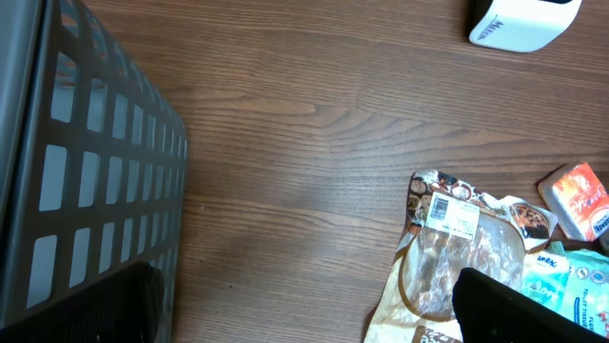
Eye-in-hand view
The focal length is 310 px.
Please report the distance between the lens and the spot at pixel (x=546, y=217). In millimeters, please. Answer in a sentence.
The spot at pixel (x=546, y=217) has a depth from the camera of 314 millimetres.
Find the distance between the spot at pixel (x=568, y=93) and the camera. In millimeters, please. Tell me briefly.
The depth at the spot at pixel (x=568, y=93) is 377 millimetres.
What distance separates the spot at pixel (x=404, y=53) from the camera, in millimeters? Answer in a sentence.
Relative to the camera, the spot at pixel (x=404, y=53) sits at a depth of 373 millimetres.
